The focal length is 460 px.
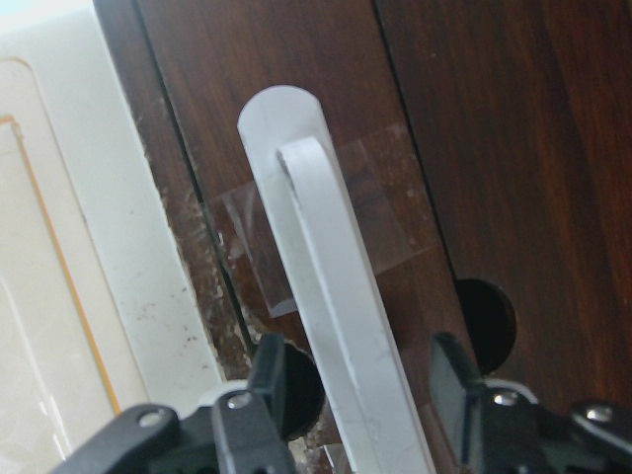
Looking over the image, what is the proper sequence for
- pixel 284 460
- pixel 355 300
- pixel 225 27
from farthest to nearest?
pixel 225 27 → pixel 355 300 → pixel 284 460

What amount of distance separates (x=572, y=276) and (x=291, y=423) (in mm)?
123

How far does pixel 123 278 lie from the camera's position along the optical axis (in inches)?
6.72

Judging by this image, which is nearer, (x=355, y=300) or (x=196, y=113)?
(x=355, y=300)

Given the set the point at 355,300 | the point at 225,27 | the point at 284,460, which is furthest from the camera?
the point at 225,27

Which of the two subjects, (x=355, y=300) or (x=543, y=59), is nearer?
(x=355, y=300)

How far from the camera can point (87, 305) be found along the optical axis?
0.556ft

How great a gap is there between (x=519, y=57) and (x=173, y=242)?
147 millimetres

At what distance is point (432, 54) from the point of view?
0.564ft

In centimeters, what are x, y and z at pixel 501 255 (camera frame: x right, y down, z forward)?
(6.8, 0.8, 17.8)

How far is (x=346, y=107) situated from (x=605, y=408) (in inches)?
4.84

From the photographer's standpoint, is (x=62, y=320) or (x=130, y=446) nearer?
(x=130, y=446)

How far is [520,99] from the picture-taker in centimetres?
17.5

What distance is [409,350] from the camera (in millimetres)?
178

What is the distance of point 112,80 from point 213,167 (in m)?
0.05

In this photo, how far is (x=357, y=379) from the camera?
14.2cm

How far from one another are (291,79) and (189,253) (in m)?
0.07

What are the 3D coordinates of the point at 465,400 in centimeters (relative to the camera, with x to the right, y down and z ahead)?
(3.4, 3.9, 10.9)

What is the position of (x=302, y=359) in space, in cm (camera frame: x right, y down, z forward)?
(-0.8, 4.7, 17.5)

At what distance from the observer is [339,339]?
0.472 feet

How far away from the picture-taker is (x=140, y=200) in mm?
170

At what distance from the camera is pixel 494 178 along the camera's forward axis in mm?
176

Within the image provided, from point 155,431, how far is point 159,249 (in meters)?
0.09
